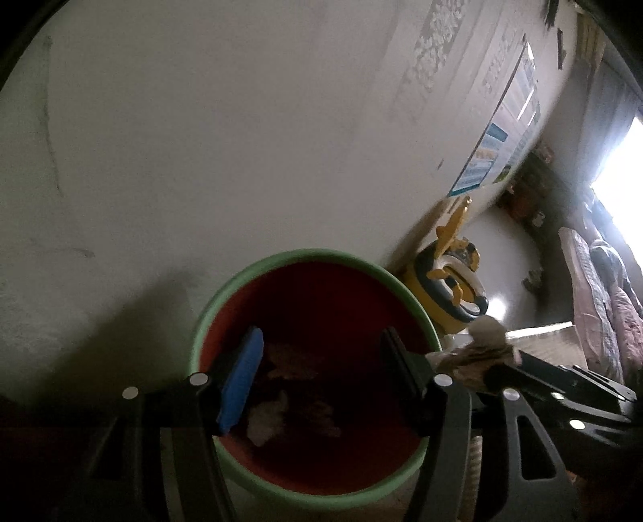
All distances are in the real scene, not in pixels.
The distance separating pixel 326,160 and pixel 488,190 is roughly 51.3 inches.
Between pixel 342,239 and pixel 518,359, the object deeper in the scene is pixel 342,239.
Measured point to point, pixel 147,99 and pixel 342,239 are 14.7 inches apart.
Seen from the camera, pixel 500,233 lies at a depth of 61.6 inches.
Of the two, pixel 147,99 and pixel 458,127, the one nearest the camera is pixel 147,99.
